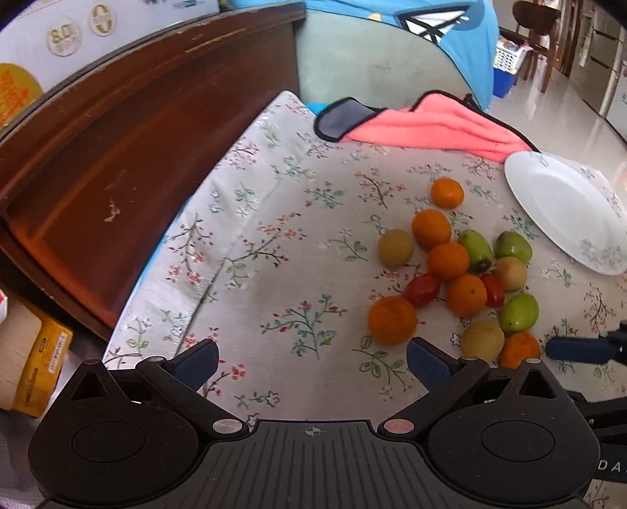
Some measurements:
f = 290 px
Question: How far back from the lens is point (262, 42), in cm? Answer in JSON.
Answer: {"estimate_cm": 27.1}

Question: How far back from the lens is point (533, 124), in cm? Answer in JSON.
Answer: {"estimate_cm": 107.2}

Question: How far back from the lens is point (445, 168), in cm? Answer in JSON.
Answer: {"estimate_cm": 30.2}

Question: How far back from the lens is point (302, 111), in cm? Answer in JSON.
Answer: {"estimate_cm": 36.2}

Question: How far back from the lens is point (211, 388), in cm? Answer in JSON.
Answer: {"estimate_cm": 17.7}

